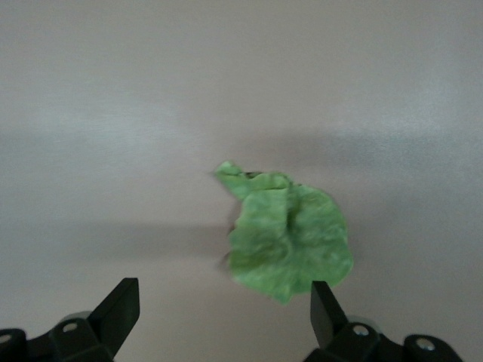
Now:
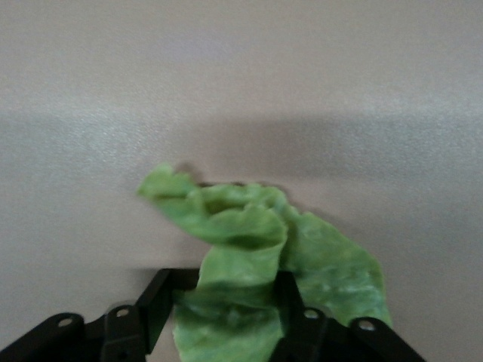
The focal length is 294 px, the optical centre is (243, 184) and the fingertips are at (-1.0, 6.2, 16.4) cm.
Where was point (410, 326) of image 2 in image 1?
[366, 262]
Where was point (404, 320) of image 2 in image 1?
[362, 259]
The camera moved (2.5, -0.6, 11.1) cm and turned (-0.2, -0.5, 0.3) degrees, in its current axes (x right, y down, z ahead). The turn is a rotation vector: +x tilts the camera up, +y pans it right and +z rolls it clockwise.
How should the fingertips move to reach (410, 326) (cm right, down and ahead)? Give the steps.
Same point in image 1: (366, 262)
Lens distortion: small
Without the rotation = (366, 262) rotated by (0.2, 0.5, -0.3) degrees = (369, 261)
Shift in y = 261 - 326 = -65 px
Pixels from centre = 261 - 184 = 77 px
Depth = (focal length * move down - pixels from centre * move ahead) / shift = (294 * (-0.6) - 77 * 11.1) / (-65) = (-176.4 - 854.7) / (-65) = -1031.1 / (-65) = 15.9 cm
Right of the camera ~ 9.2 cm
Down from the camera ~ 7.8 cm
From the fingertips = (right, down, depth) - fingertips = (9.2, 7.8, 15.9) - (-1.0, 6.2, 16.4) = (10.2, 1.6, -0.5) cm
Between the fingers? no
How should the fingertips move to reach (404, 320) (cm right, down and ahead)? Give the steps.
Same point in image 1: (362, 259)
Lens distortion: small
Without the rotation = (362, 259) rotated by (0.2, 0.5, -0.3) degrees = (365, 258)
Shift in y = 258 - 320 = -62 px
Pixels from centre = 258 - 184 = 74 px
Depth = (focal length * move down - pixels from centre * move ahead) / shift = (294 * (-0.6) - 74 * 11.1) / (-62) = (-176.4 - 821.4) / (-62) = -997.8 / (-62) = 16.1 cm
Right of the camera ~ 8.9 cm
Down from the camera ~ 7.6 cm
From the fingertips = (right, down, depth) - fingertips = (8.9, 7.6, 16.1) - (-1.0, 6.2, 16.4) = (9.9, 1.4, -0.3) cm
Between the fingers? no
